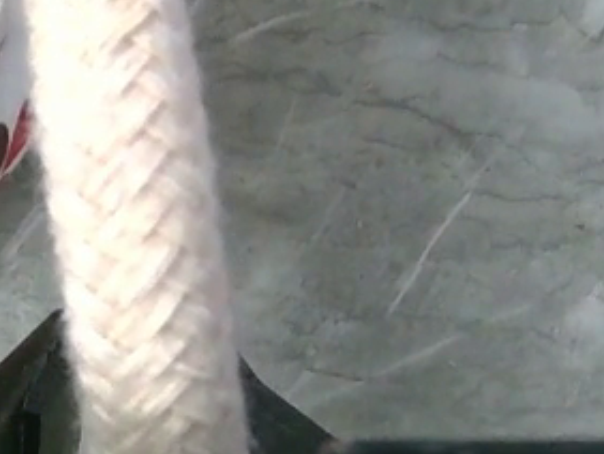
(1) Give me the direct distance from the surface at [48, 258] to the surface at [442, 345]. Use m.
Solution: 0.094 m.
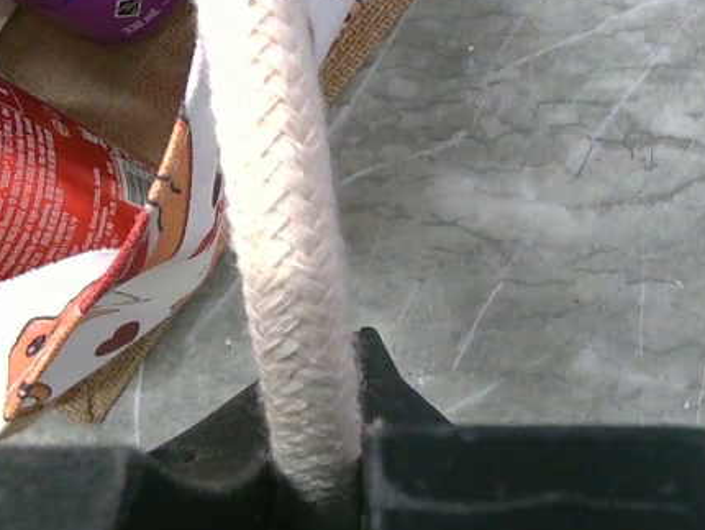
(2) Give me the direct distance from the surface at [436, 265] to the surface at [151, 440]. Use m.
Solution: 0.118 m.
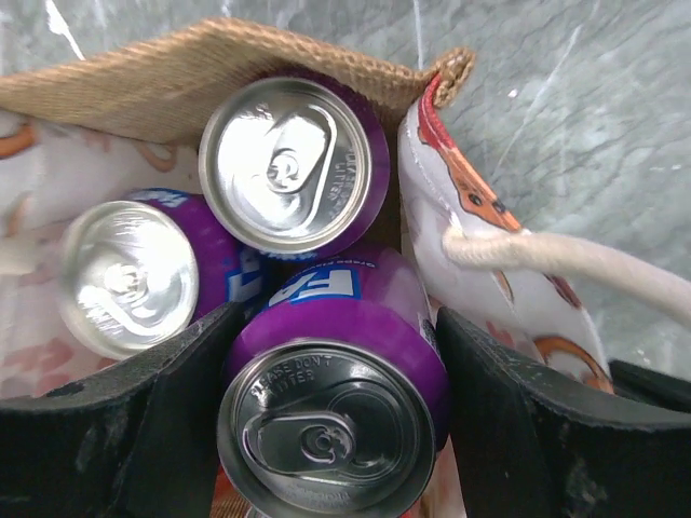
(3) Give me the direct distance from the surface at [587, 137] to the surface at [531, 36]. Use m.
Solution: 0.062 m.
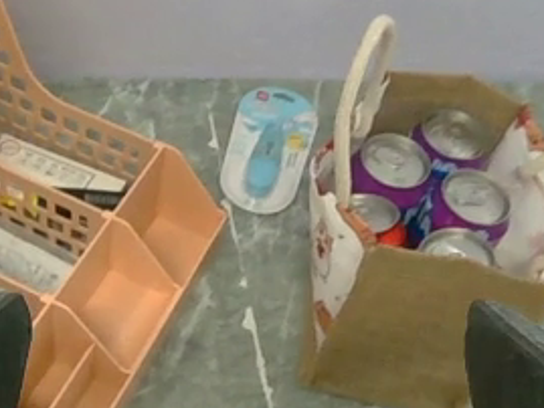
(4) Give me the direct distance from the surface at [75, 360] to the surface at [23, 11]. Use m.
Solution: 0.335 m.
